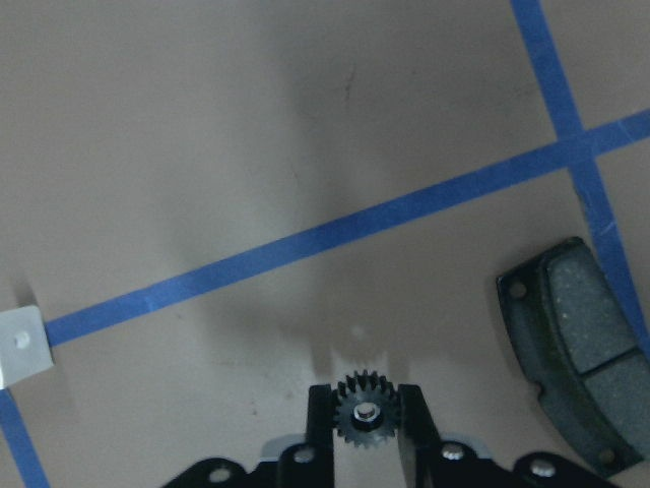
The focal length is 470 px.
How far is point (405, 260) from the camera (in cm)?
18.0
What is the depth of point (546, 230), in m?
0.177
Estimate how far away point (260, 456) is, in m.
0.185
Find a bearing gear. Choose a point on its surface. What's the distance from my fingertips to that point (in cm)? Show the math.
Where the fingertips would meet: pixel (364, 414), depth ≈ 16.0 cm
Bearing gear: pixel (367, 412), depth ≈ 15.4 cm
Ahead = object depth - fingertip depth = 15.4 - 16.0 = -0.6 cm
Right of the fingertips ≈ 0.0 cm
Down from the fingertips ≈ -0.3 cm
Straight-line distance = √(ahead² + right² + down²) = √((-0.6)² + 0.0² + (-0.3)²) = 0.7 cm
